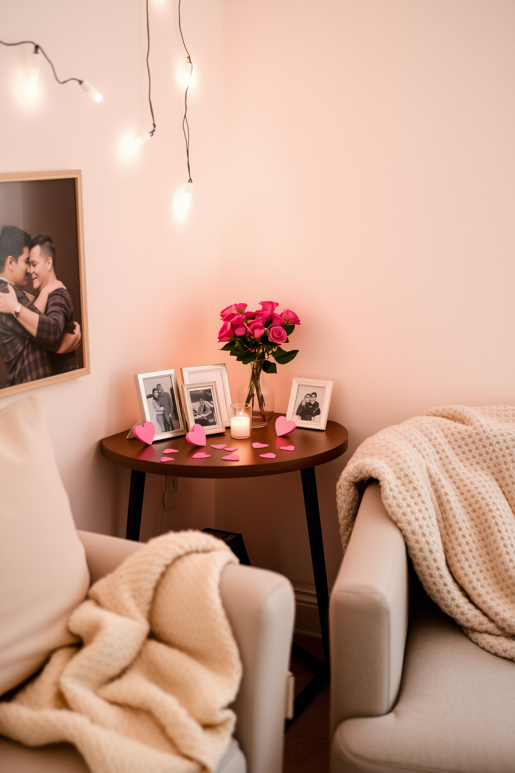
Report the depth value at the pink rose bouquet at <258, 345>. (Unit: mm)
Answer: Maybe 1992 mm.
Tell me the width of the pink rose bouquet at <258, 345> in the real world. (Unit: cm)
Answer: Maybe 16.8 cm.
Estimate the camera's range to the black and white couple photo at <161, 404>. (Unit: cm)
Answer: 191.2 cm.
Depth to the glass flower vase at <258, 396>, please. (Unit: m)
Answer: It's about 2.045 m away.
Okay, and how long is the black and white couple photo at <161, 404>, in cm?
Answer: Best guess, 12.0 cm.
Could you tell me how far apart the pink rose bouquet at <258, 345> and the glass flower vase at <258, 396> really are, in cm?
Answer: 12.6 cm or so.
